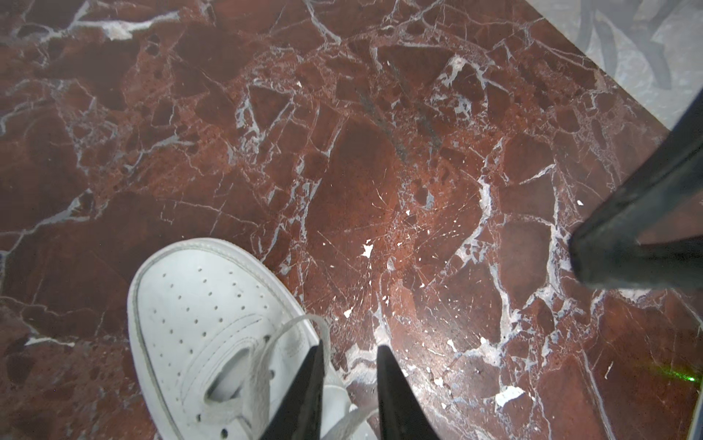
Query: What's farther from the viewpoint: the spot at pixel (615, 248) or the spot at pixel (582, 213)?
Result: the spot at pixel (582, 213)
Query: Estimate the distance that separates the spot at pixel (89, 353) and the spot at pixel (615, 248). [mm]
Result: 271 mm
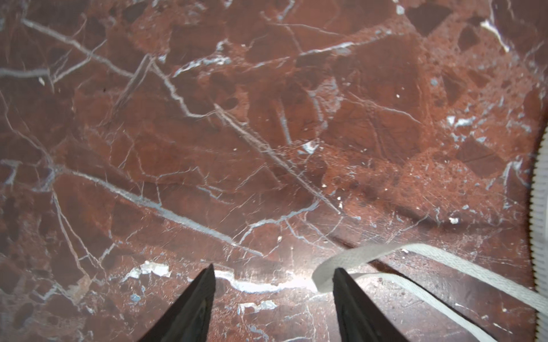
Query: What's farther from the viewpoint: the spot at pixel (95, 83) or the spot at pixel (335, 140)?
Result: the spot at pixel (95, 83)
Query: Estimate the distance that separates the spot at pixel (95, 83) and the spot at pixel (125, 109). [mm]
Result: 42 mm
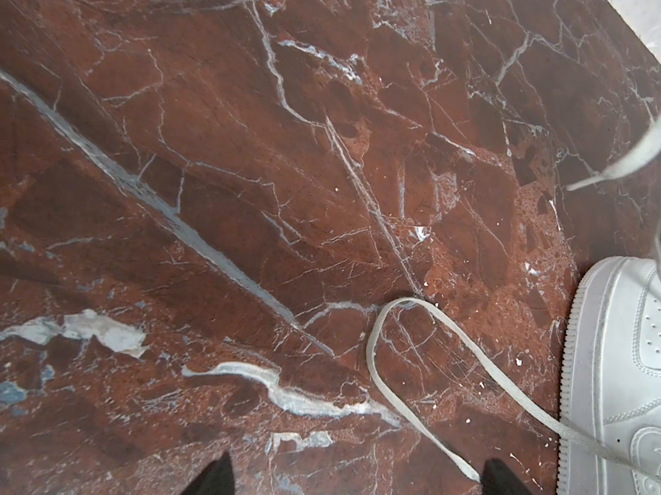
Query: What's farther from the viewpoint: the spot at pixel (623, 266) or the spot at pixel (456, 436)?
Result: the spot at pixel (623, 266)
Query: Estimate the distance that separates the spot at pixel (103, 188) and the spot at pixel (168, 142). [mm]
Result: 36 mm
